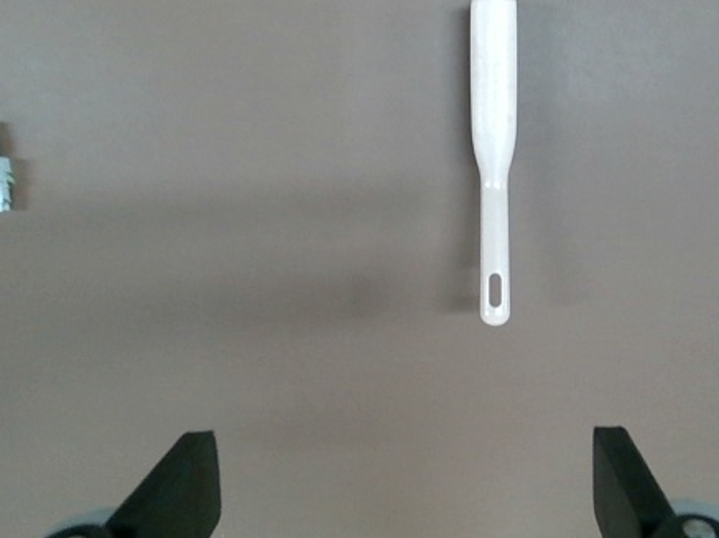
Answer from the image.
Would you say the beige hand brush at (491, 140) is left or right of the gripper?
right

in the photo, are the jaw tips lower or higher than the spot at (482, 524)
higher

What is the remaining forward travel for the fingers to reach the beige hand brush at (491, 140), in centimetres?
about 38.4 cm

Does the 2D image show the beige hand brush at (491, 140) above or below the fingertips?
above

